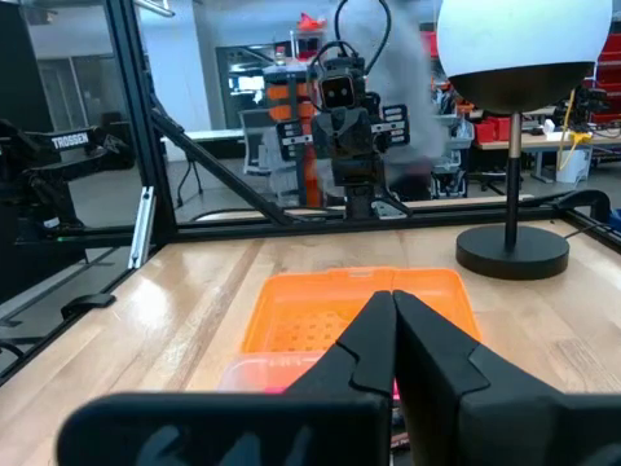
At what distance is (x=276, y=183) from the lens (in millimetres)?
3132

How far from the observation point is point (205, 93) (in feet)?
16.09

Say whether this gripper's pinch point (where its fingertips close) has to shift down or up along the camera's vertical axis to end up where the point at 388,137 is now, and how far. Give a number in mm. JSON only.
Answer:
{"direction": "up", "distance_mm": 152}

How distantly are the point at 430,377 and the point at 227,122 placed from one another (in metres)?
5.18

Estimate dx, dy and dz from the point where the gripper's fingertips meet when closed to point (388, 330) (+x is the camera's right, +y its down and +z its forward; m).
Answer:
(-0.006, -0.001, -0.030)

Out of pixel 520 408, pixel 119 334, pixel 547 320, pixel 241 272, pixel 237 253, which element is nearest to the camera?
pixel 520 408

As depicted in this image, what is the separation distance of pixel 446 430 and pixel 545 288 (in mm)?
507

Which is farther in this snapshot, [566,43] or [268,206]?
[268,206]

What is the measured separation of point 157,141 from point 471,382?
0.79 meters

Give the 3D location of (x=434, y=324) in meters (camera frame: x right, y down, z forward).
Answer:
(0.024, 0.018, 0.080)

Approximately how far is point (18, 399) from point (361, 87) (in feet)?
1.75

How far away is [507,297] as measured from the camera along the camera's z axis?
0.48m

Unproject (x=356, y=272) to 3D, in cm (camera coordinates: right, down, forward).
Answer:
(5.5, 4.7, 48.8)

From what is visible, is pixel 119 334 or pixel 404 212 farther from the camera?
pixel 404 212

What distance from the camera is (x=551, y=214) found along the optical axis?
73.0cm

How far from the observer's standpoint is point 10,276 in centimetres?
282.9

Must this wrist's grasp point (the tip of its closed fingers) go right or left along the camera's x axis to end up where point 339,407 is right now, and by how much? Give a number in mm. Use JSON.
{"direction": "left", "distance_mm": 19}

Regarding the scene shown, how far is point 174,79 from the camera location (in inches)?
192.97

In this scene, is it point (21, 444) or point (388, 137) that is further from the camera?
point (388, 137)

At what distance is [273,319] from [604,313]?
1.185 feet

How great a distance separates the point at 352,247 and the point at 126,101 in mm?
460

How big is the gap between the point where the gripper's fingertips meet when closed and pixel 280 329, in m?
0.36

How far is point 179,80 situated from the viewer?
16.078 feet

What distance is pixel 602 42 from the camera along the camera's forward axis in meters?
0.44

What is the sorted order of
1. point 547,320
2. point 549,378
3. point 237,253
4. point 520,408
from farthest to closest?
point 237,253 → point 547,320 → point 549,378 → point 520,408

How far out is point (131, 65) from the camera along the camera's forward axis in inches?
28.40

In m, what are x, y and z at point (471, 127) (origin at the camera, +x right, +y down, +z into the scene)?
(0.934, -0.610, 2.329)
